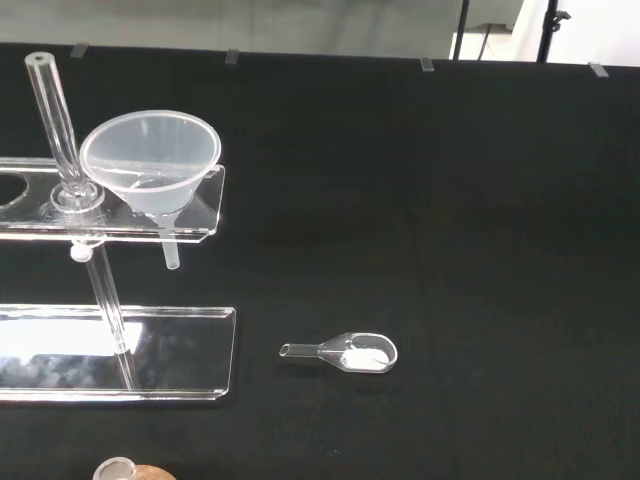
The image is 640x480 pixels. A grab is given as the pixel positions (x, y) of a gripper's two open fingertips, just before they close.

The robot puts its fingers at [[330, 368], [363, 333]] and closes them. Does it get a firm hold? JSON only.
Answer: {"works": false, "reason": "slips"}

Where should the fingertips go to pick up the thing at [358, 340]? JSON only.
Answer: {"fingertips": [[359, 328], [362, 375]]}

